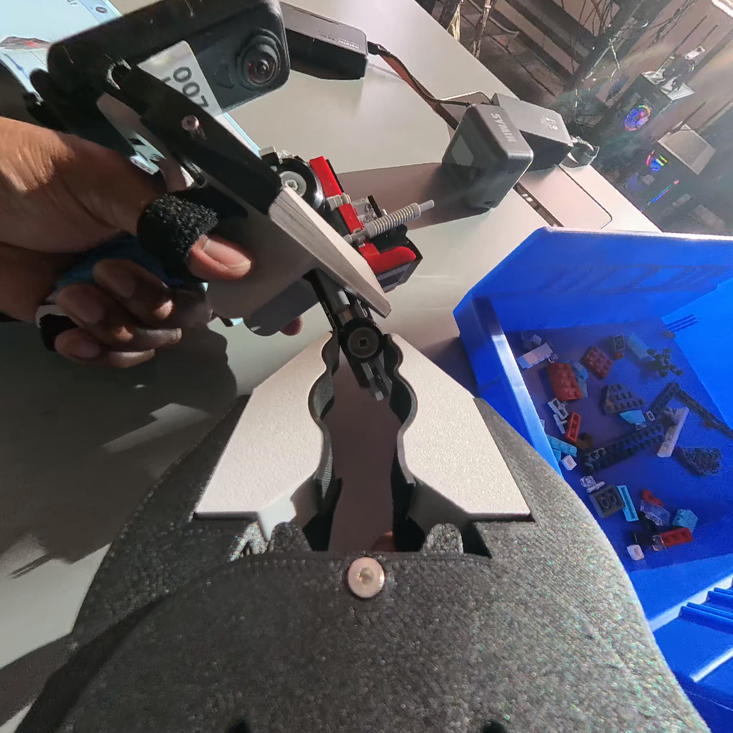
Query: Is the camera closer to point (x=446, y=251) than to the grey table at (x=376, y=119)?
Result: yes
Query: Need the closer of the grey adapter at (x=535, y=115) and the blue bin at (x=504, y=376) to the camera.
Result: the blue bin
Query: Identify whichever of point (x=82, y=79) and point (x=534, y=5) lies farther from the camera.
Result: point (x=534, y=5)
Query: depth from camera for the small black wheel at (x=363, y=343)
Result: 5.5 inches
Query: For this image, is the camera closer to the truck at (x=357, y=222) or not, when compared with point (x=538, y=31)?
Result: yes
